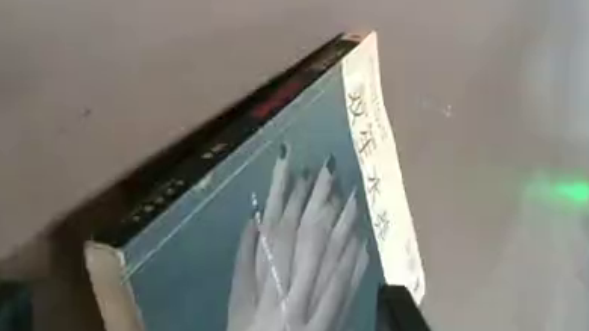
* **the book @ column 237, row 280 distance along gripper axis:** 36 millimeters
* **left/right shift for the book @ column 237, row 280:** right 8 millimeters
